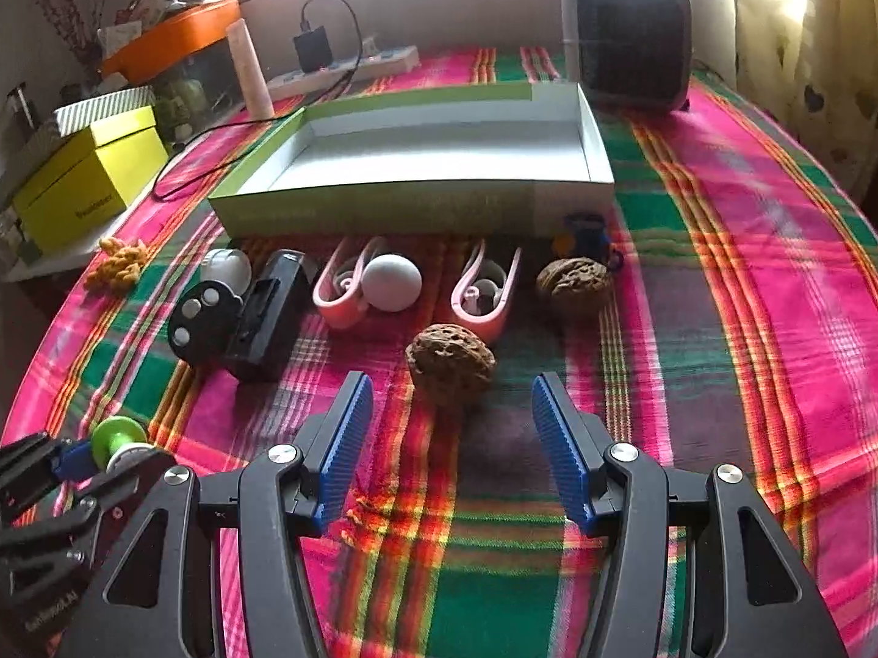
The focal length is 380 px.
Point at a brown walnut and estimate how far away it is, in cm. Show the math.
Pixel: (449, 361)
Opposite edges: (418, 332), (481, 395)
Size in the image = sqrt((481 - 418)^2 + (395 - 332)^2) = 89 px
Physical size: about 2.9 cm
Depth = focal length * physical size / size in the image = 380 * 2.9 / 89 = 12.4 cm
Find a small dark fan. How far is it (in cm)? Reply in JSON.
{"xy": [631, 41], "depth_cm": 23.5}
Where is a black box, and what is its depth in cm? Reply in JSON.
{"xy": [266, 316], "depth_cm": 15.1}
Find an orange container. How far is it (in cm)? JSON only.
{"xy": [170, 39], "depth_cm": 36.2}
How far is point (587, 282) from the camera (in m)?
0.14
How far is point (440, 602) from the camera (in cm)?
8.5
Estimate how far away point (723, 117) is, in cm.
27.6
